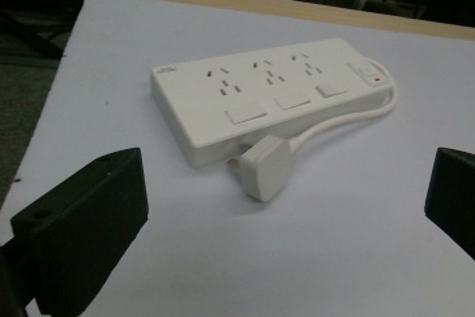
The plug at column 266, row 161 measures 4 centimetres across.
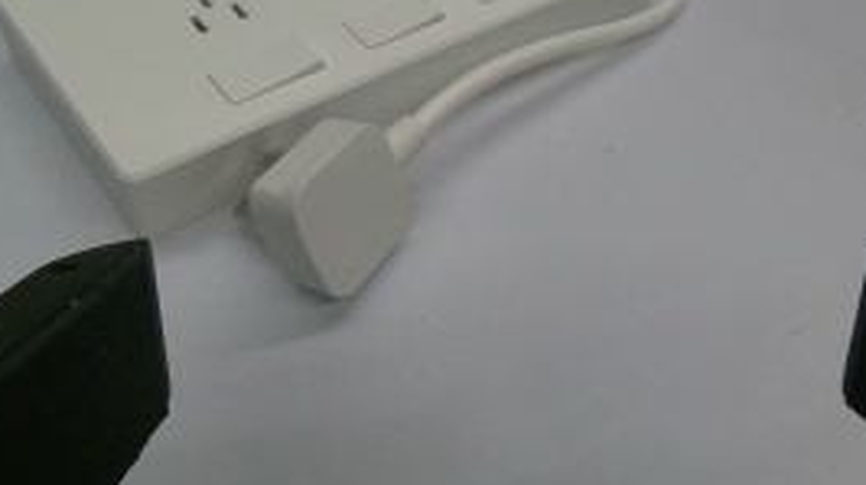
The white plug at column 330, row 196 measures 4 centimetres across.
